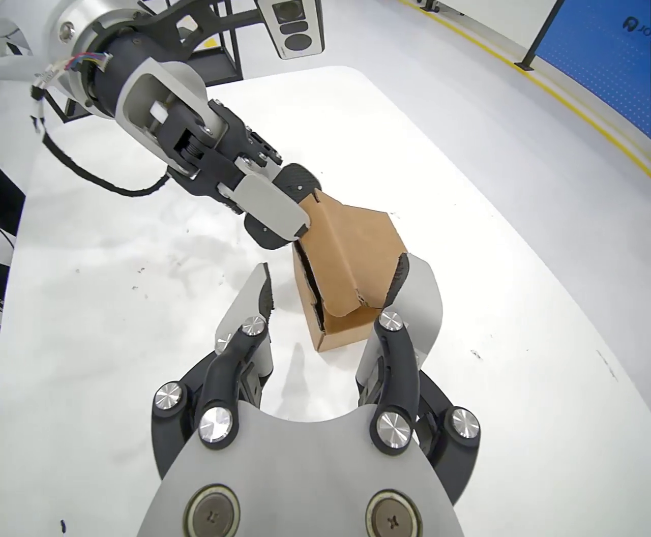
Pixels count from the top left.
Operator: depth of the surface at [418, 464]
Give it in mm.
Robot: Around 53 mm.
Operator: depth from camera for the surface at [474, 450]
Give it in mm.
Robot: That's 64 mm.
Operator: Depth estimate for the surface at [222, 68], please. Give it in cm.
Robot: The depth is 99.4 cm.
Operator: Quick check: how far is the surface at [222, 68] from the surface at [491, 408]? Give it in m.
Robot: About 1.330 m apart.
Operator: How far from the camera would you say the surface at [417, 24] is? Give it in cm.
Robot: 222.3 cm.
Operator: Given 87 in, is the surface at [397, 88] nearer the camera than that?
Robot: yes
